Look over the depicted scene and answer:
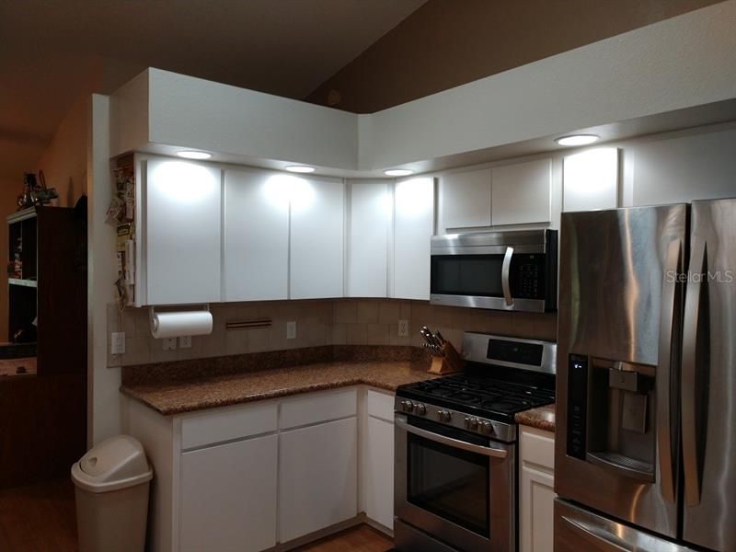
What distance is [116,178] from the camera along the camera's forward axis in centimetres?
297

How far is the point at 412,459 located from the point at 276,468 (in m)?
0.70

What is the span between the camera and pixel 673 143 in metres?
2.25

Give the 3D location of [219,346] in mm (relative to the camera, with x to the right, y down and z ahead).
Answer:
(-905, 429, 3389)

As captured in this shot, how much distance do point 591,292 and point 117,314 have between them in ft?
7.82

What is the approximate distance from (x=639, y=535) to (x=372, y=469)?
160 centimetres

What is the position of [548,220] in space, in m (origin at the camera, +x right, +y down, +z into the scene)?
(0.87, -0.27, 2.68)

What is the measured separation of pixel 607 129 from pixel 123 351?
263 centimetres

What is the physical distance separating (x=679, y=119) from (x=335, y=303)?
2438 mm

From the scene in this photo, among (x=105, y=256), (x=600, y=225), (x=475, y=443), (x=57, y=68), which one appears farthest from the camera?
(x=57, y=68)

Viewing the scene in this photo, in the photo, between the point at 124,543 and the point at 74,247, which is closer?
the point at 124,543

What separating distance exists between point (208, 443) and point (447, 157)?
6.09 ft

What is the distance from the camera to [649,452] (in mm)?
1804

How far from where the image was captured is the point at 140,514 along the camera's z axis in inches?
105

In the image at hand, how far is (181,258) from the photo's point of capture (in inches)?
113

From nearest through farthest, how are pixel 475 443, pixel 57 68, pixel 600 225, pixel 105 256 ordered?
pixel 600 225, pixel 475 443, pixel 105 256, pixel 57 68

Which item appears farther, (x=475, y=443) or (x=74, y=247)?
(x=74, y=247)

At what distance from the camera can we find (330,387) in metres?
3.06

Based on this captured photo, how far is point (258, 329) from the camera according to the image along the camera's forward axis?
356 centimetres

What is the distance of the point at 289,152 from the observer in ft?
9.96

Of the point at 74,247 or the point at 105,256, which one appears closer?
the point at 105,256

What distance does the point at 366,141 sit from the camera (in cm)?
334

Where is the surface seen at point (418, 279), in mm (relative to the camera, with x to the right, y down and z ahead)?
(299, 19, 3320)
